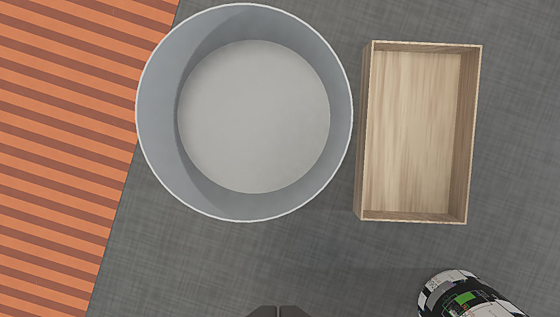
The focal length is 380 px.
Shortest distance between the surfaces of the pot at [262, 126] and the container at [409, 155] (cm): 2.7 centimeters
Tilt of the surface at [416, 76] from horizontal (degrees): 0 degrees
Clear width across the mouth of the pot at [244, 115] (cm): 14.8 centimeters
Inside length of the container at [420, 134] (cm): 15.4 centimeters
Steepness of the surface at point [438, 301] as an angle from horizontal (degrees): 90 degrees
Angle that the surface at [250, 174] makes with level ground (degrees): 0 degrees
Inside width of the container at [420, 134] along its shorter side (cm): 9.2 centimeters
